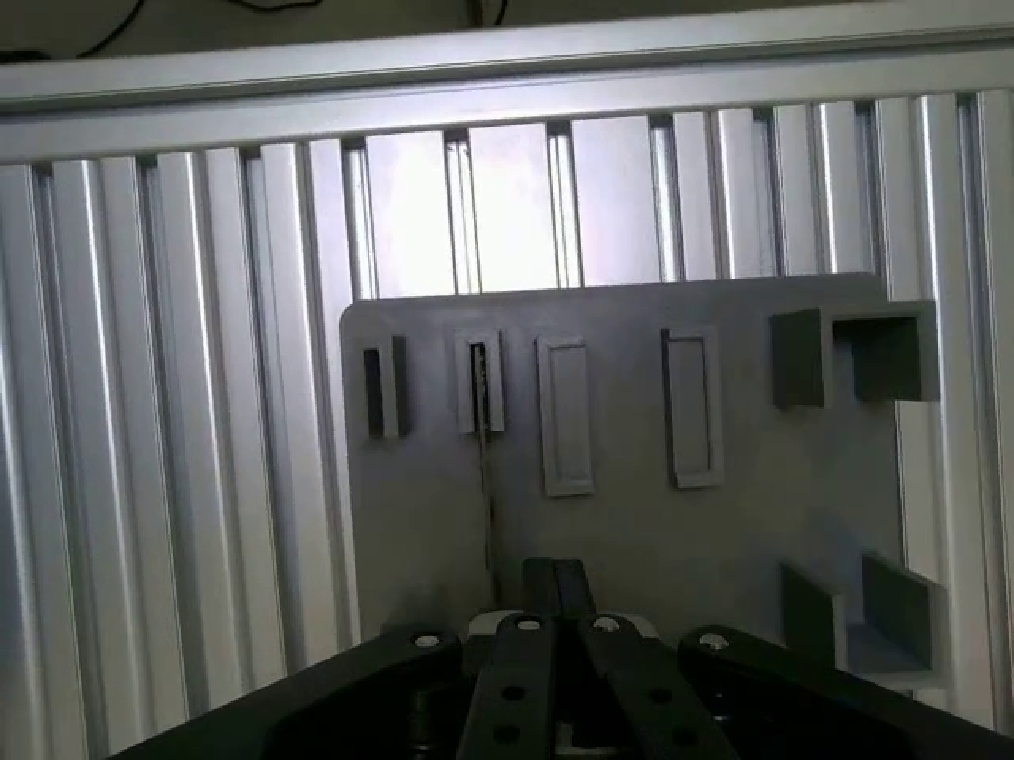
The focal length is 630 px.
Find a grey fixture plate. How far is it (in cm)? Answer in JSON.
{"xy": [685, 550], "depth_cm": 23.5}
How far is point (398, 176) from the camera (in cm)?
23.9
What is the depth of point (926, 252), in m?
0.24
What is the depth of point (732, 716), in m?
0.10
